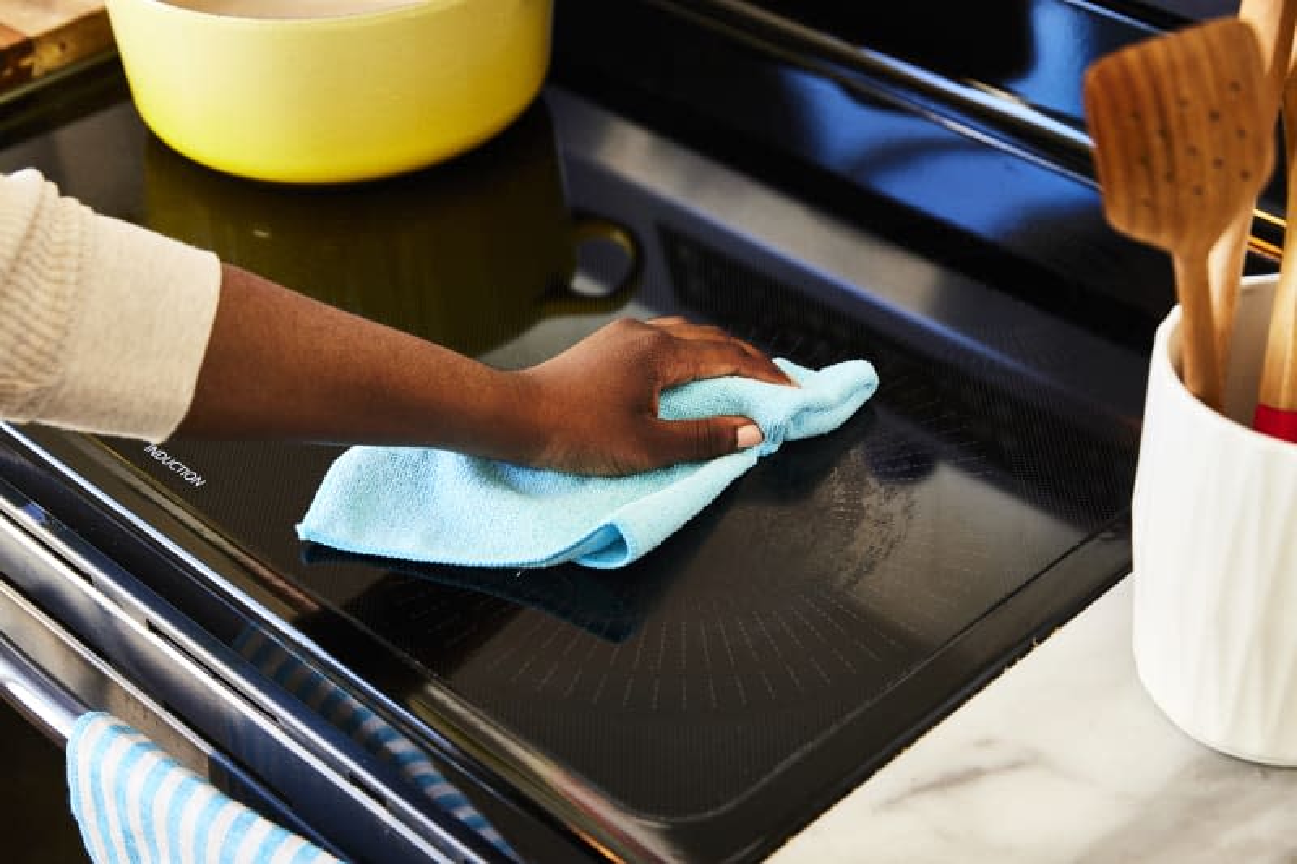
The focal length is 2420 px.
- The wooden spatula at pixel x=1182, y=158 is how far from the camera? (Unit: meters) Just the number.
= 0.96
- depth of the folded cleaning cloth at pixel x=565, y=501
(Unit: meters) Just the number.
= 1.27
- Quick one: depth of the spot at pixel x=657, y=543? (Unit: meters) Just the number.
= 1.25
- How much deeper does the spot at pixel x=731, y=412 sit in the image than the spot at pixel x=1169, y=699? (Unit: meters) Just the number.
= 0.19
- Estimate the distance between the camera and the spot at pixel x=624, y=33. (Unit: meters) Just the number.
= 1.68
